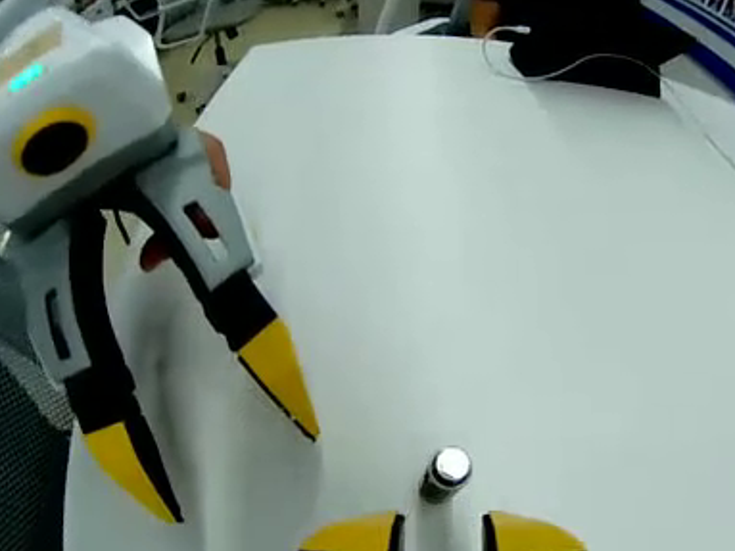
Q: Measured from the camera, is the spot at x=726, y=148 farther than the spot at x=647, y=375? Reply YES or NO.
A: YES
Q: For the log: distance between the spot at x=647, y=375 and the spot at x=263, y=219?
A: roughly 26.9 centimetres
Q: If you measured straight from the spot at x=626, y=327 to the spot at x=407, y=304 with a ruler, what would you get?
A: roughly 13.7 centimetres
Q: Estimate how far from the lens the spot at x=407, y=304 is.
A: roughly 22.9 centimetres
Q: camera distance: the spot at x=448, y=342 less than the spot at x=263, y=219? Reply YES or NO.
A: YES
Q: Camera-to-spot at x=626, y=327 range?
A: roughly 21.1 centimetres
